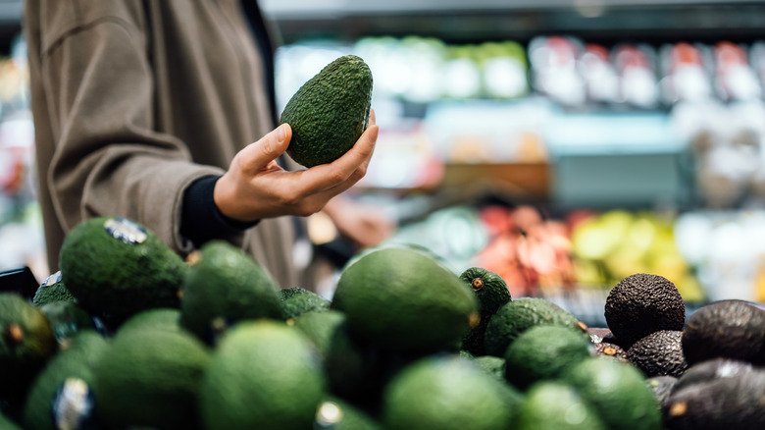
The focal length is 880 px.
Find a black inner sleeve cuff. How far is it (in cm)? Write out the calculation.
Pixel: (206, 214)
Opposite edges: (186, 188), (225, 239)
Size in pixels = √((225 - 186)² + (239 - 188)²) = 64 px
True size ≈ 6.3 cm
Distance from the camera = focal length × true size / size in pixels = 880 × 6.3 / 64 = 86.6 cm
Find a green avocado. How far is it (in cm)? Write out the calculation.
Pixel: (405, 301)
Opposite edges: (337, 285), (478, 319)
Size in pixels = √((478 - 337)² + (319 - 285)²) = 145 px
True size ≈ 9.6 cm
Distance from the camera = focal length × true size / size in pixels = 880 × 9.6 / 145 = 58.3 cm
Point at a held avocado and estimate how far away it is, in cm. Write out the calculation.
Pixel: (330, 112)
Opposite edges: (298, 162), (361, 59)
Size in pixels = √((361 - 298)² + (162 - 59)²) = 121 px
True size ≈ 10.5 cm
Distance from the camera = focal length × true size / size in pixels = 880 × 10.5 / 121 = 76.4 cm
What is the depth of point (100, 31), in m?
0.96
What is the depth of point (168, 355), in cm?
54.1
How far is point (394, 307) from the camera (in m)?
0.58
